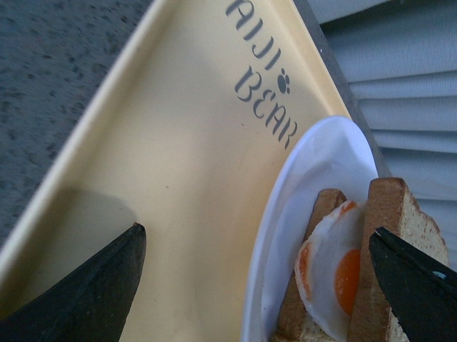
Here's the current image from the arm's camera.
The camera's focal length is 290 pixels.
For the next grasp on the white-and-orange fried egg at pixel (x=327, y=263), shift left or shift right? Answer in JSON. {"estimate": "right"}
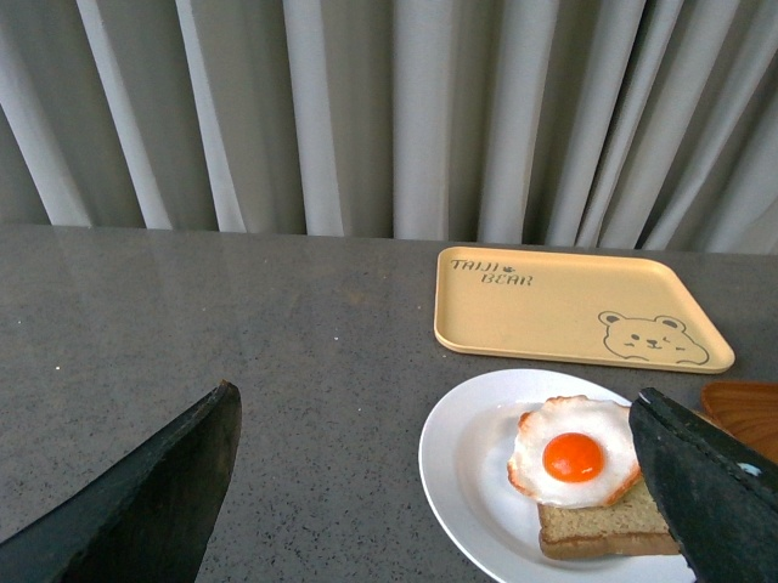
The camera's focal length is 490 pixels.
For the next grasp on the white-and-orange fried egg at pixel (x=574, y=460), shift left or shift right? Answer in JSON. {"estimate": "right"}
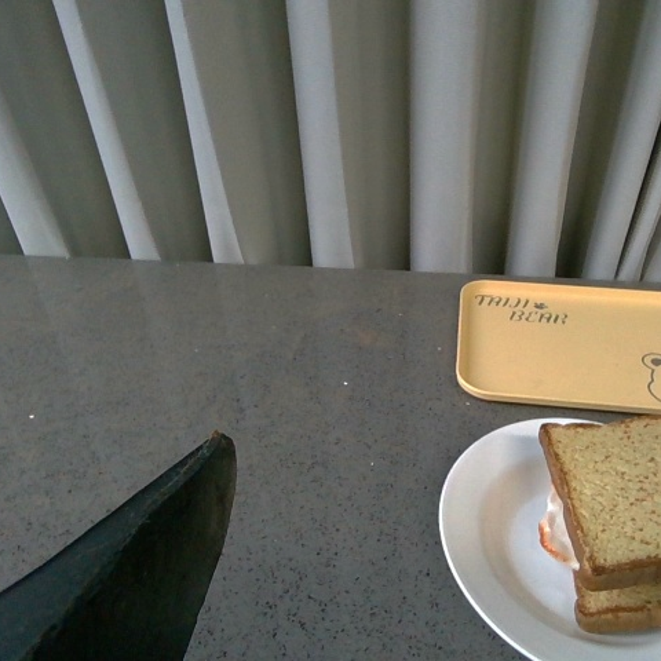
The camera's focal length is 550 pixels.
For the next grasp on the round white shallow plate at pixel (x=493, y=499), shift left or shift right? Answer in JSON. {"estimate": "right"}
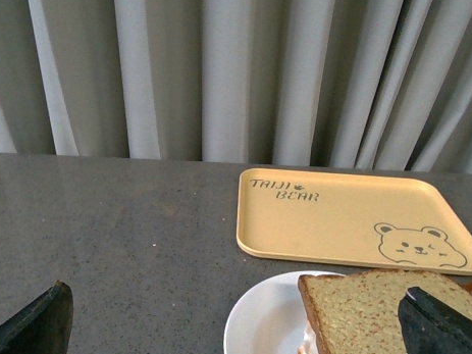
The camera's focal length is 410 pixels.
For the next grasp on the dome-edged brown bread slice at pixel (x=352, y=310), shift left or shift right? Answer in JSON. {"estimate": "right"}
